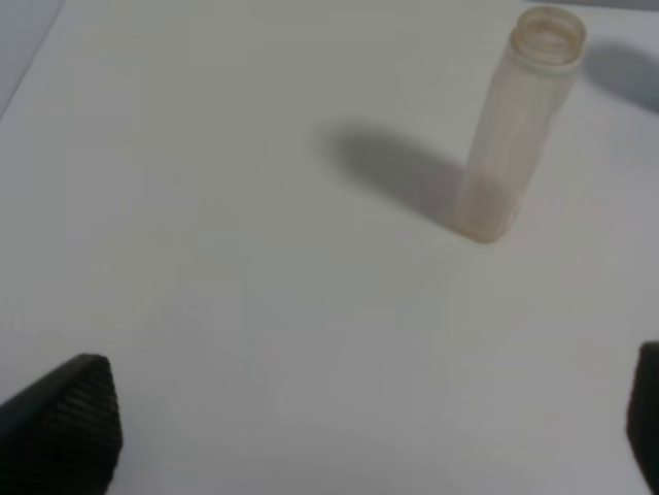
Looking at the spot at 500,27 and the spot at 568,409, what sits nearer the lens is the spot at 568,409.
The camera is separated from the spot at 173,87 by 51 centimetres.
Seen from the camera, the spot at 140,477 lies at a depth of 32 centimetres.
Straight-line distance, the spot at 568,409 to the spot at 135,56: 42 centimetres.
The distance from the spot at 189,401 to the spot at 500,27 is 42 centimetres.
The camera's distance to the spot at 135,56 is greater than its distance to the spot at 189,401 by 18 centimetres.
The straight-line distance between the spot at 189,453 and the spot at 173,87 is 30 centimetres.
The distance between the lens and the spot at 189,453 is 33 centimetres.
